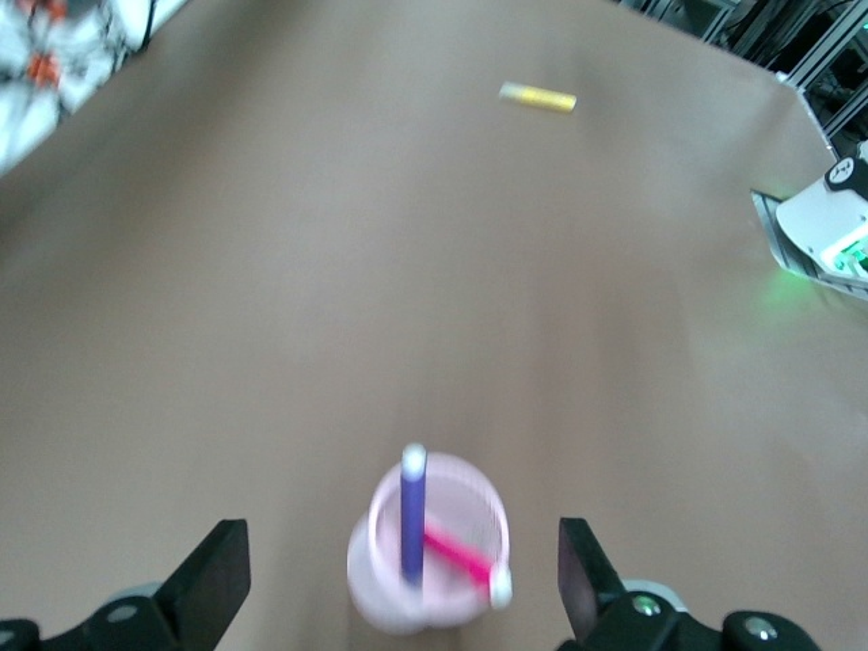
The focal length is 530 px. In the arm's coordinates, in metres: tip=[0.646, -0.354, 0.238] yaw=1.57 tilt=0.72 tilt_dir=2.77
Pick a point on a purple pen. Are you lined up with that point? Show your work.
Purple pen: at (414, 460)
Going straight down, the gripper lands at: (319, 606)
Gap right in the picture ≈ 0.041 m
Gap up in the picture ≈ 0.075 m
Picture right, in the arm's axes = (cos(yaw), sin(yaw)) = (cos(1.57), sin(1.57)) = (0.001, 1.000)
Picture up, in the arm's axes = (-sin(yaw), cos(yaw)) = (-1.000, 0.001)
Move = gap right · picture right + gap up · picture up = 0.041 · (0.001, 1.000) + 0.075 · (-1.000, 0.001) = (-0.075, 0.041) m
Goal = tip + move = (0.646, -0.354) + (-0.075, 0.041) = (0.571, -0.313) m
Length of the move = √((-0.075)² + 0.041²) = 0.085 m
Lined up (within 0.02 m)? 0.085 ≥ 0.02, so no
